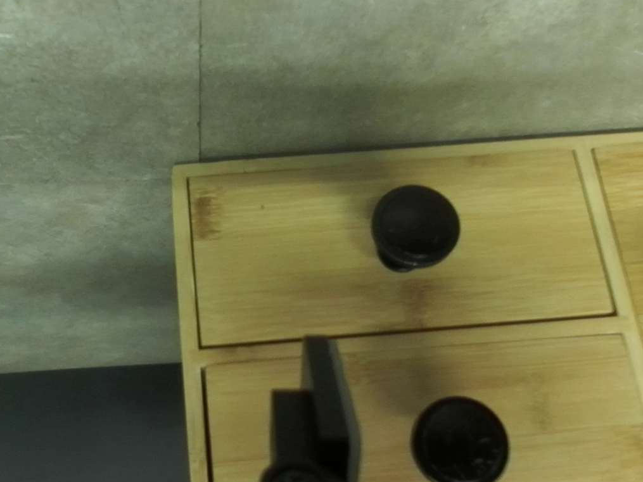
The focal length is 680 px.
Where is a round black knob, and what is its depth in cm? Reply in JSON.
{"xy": [417, 226], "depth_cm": 23.3}
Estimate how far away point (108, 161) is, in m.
0.27
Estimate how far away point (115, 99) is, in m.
0.23
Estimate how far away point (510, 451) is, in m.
0.23
